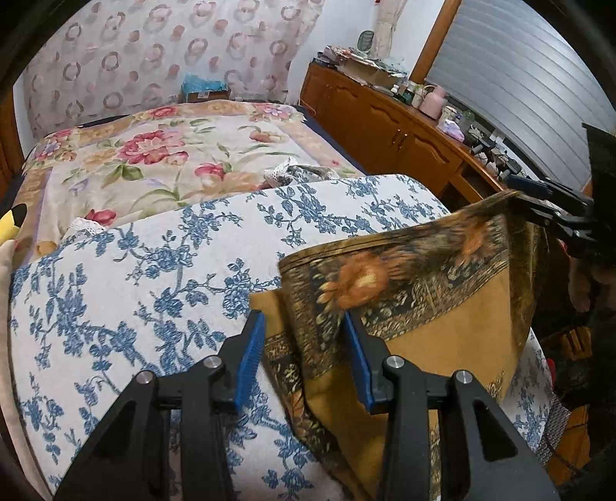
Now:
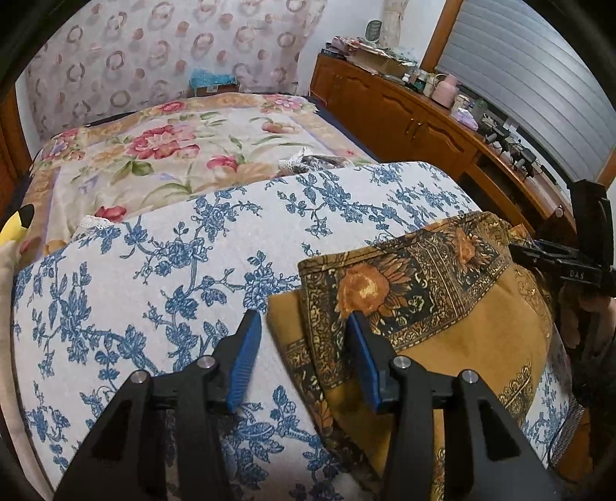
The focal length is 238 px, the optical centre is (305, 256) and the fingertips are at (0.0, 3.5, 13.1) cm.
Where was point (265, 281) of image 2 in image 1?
[243, 285]
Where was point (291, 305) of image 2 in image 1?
[271, 302]
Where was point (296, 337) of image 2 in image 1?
[274, 332]
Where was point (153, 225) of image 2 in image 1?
[144, 232]
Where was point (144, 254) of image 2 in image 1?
[135, 258]
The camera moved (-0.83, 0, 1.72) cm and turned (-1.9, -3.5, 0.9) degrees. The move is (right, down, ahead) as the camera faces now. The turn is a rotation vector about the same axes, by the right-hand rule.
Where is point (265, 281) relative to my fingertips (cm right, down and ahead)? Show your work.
In image 1: (243, 285)
Lens distortion: small
Without the rotation = (243, 285) rotated by (1.9, 3.5, -0.9) degrees = (259, 278)
Parallax in x = 259 - 265 = -6 px, too small to triangulate
Depth: about 14.4 cm
Right of the camera = (x - centre x) * depth / focal length = (265 - 305) * 14.4 / 238 = -2.4 cm
Down from the camera = (y - centre y) * depth / focal length = (281 - 256) * 14.4 / 238 = 1.5 cm
Offset = (right, down, depth) - fingertips = (-2.4, 1.5, 14.4) - (0.0, 3.5, 13.1) = (-2.4, -2.0, 1.3) cm
Is that point where the fingertips would close? no
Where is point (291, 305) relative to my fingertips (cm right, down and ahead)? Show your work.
In image 1: (271, 302)
Lens distortion: too large to triangulate
Depth: about 12.4 cm
Right of the camera = (x - centre x) * depth / focal length = (291 - 305) * 12.4 / 238 = -0.7 cm
Down from the camera = (y - centre y) * depth / focal length = (305 - 256) * 12.4 / 238 = 2.6 cm
Offset = (right, down, depth) - fingertips = (-0.7, 2.6, 12.4) - (0.0, 3.5, 13.1) = (-0.7, -0.9, -0.7) cm
Is that point where the fingertips would close? maybe
